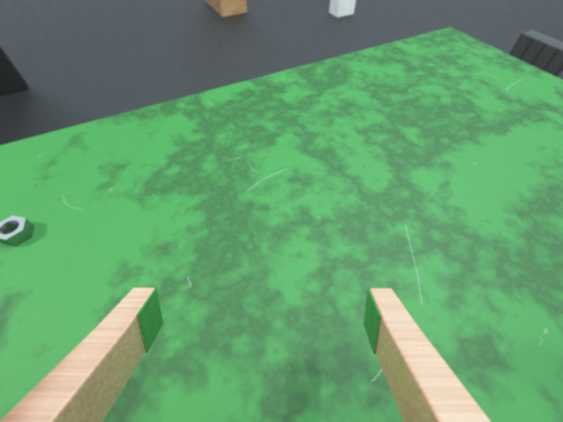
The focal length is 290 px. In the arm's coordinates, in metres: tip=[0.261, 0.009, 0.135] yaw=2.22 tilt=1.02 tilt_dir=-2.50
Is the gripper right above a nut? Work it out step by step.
Nut: at (18, 234)
Going straight down, the gripper lands at: (266, 344)
Offset right in the picture ≈ -0.181 m
Offset up in the picture ≈ 0.069 m
Picture right, in the arm's axes = (cos(yaw), sin(yaw)) = (cos(2.22), sin(2.22)) = (-0.605, 0.797)
Picture up, in the arm's axes = (-sin(yaw), cos(yaw)) = (-0.797, -0.605)
Move = offset right × picture right + offset up × picture up = -0.181 × (-0.605, 0.797) + 0.069 × (-0.797, -0.605) = (0.055, -0.186) m
Target = tip + move = (0.261, 0.009) + (0.055, -0.186) = (0.316, -0.177) m
Length of the move = √(0.055² + (-0.186)²) = 0.194 m
Lined up (within 0.02 m)? 0.194 ≥ 0.02, so no
